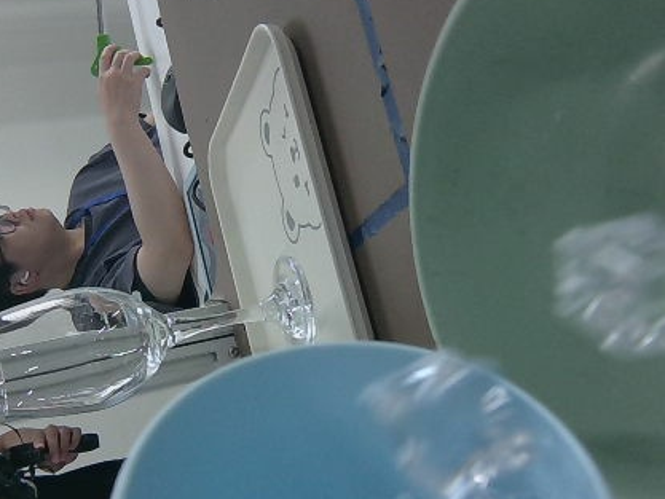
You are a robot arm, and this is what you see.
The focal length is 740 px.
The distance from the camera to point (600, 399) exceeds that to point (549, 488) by 4.5cm.
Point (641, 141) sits 19.7cm from the camera.
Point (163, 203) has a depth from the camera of 124.9cm.
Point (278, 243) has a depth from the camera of 51.8cm.
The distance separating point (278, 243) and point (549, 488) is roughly 37.5cm.
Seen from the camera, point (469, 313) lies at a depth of 21.5cm.
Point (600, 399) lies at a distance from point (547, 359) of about 1.7cm.
